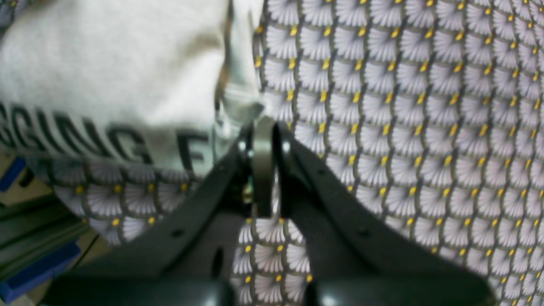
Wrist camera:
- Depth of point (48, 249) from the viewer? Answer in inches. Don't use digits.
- Eleven inches
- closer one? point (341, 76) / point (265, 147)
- Point (265, 147)
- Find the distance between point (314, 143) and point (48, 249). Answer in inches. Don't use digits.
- Fourteen inches
